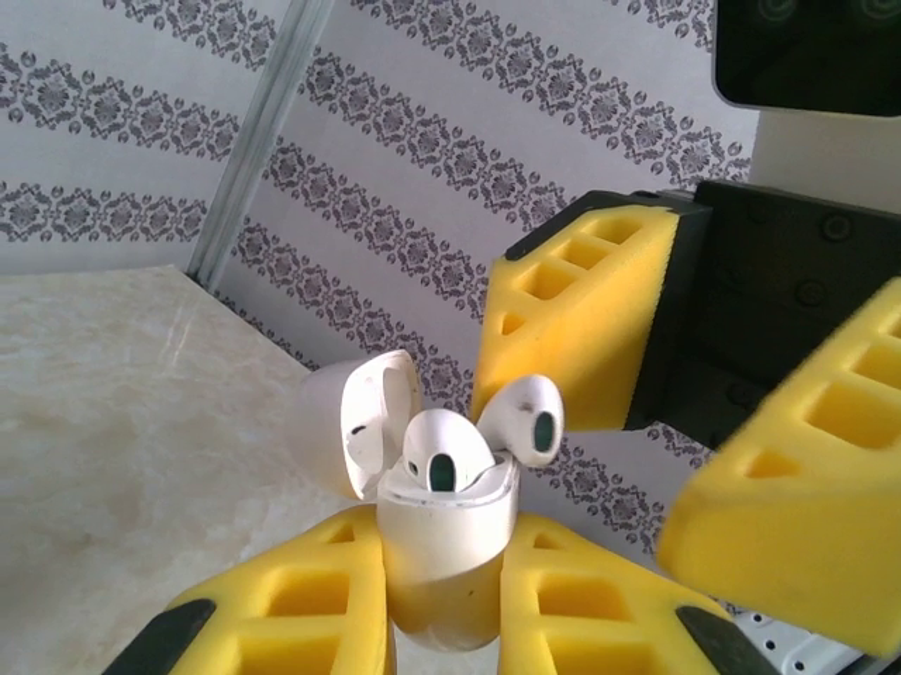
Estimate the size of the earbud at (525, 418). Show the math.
Physical span ≈ 1.3 cm
Endpoints: (510, 452), (545, 376)
Span in pixels = sqrt((545 - 510)^2 + (452 - 376)^2) = 84 px
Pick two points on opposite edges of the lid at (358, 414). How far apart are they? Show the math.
Physical span ≈ 2.1 cm
Endpoints: (353, 362), (367, 497)
Span in pixels = sqrt((367 - 353)^2 + (497 - 362)^2) = 136 px
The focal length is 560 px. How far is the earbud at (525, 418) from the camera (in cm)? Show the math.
Distance from the camera = focal length * physical span / span in pixels = 560 * 1.3 / 84 = 8.7 cm
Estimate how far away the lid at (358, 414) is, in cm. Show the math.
Distance from the camera = focal length * physical span / span in pixels = 560 * 2.1 / 136 = 8.6 cm
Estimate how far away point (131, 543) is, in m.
0.412
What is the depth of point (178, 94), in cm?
67.3
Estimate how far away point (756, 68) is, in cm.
12.1
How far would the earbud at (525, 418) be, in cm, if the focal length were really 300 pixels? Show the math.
Distance from the camera = focal length * physical span / span in pixels = 300 * 1.3 / 84 = 4.6 cm
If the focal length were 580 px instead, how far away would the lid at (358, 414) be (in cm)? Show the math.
Distance from the camera = focal length * physical span / span in pixels = 580 * 2.1 / 136 = 9.0 cm
